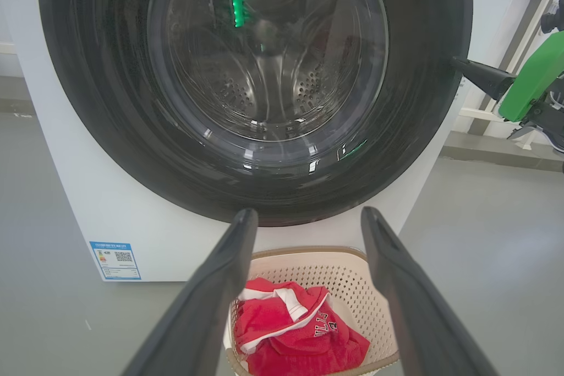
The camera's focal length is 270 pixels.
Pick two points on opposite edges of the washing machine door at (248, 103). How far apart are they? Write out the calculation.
True size ≈ 48.9 cm
Endpoints: (71, 103), (450, 103)
Size in pixels = 450 − 71 = 379 px
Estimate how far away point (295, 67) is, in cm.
38.6
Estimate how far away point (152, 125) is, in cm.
35.6
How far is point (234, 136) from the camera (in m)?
0.44
